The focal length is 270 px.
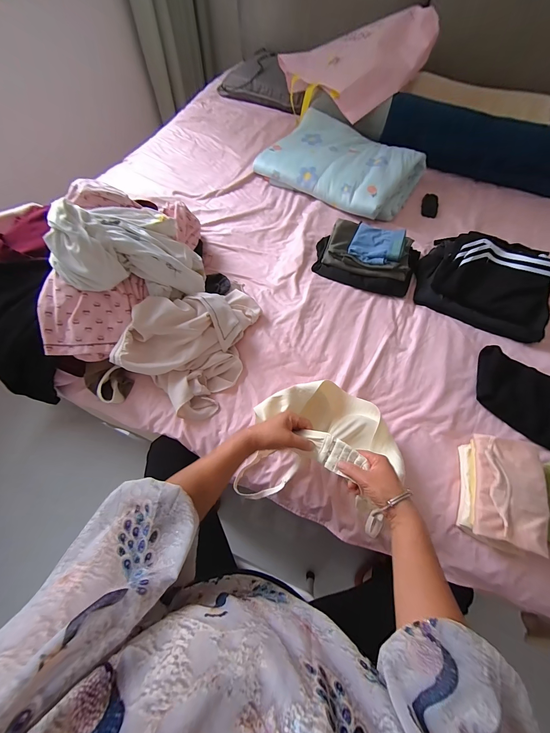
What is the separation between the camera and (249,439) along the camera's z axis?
0.452 m

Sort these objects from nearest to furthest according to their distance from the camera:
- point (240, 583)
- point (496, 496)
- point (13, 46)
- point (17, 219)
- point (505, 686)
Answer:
1. point (505, 686)
2. point (240, 583)
3. point (496, 496)
4. point (17, 219)
5. point (13, 46)

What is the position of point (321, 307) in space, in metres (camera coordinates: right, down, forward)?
(0.127, -0.161, 0.744)

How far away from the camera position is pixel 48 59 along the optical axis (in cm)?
112.3

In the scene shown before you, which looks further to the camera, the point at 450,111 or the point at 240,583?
the point at 450,111

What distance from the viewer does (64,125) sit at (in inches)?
50.67

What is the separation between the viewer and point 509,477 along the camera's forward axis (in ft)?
1.643

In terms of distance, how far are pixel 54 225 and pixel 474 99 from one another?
1768 mm

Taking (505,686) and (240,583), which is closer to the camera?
(505,686)

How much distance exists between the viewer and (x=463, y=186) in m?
1.047

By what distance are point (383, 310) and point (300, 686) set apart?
2.396 feet

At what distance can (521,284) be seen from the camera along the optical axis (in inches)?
26.83

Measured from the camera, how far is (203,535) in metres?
0.559

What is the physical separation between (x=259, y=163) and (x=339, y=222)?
0.429m

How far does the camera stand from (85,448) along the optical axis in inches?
57.86

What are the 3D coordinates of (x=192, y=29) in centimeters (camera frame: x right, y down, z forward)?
(-44.3, -181.3, 147.0)

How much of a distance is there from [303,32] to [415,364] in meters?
1.688

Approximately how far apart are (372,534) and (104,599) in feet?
1.515

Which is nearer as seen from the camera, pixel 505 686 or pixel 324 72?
pixel 505 686

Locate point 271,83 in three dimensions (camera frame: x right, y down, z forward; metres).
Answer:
(-0.017, -1.274, 1.226)

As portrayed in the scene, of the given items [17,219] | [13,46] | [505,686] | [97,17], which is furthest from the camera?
[97,17]

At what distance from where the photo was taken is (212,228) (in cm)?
88.0

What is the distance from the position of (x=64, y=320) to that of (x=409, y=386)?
0.785 meters
